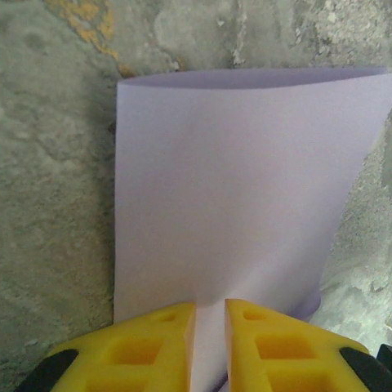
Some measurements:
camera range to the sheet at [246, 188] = 0.08 m
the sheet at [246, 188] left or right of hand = right
